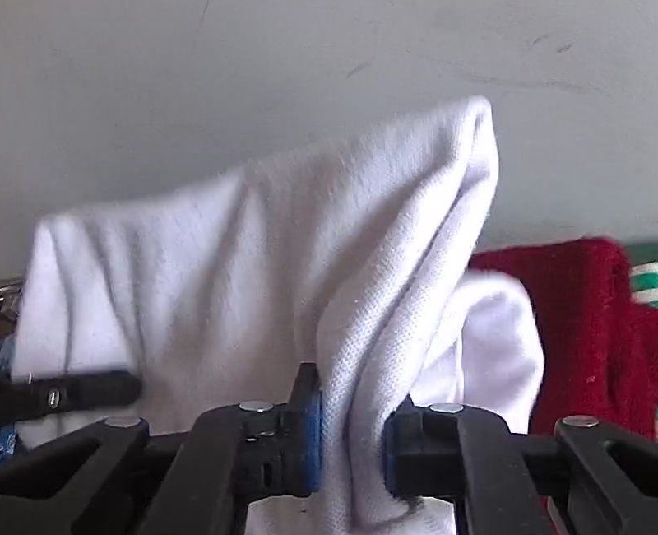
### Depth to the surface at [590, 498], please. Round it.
approx. 3 in

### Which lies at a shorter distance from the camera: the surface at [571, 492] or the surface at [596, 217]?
the surface at [571, 492]

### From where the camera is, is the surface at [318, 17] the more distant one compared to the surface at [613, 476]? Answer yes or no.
yes

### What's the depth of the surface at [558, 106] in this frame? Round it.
approx. 10 in

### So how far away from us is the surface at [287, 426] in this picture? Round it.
approx. 4 in

